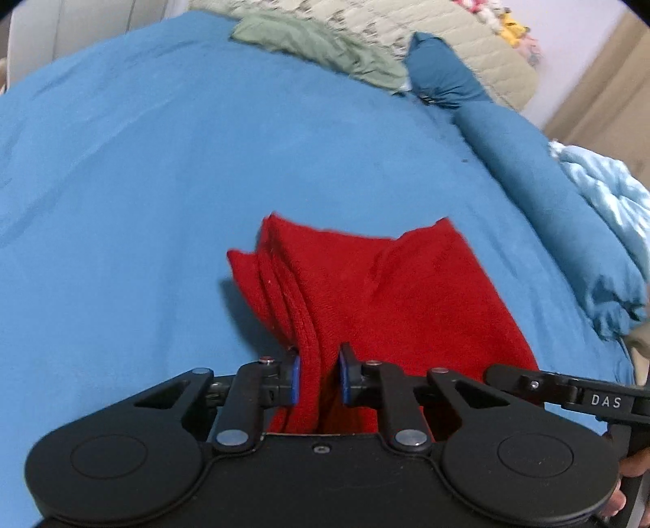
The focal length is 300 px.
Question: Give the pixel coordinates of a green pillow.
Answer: column 321, row 45

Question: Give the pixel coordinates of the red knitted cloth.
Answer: column 390, row 293

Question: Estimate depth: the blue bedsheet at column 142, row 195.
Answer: Looks like 21.5cm.

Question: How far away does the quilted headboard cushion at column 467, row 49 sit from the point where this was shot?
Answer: Roughly 100.4cm.

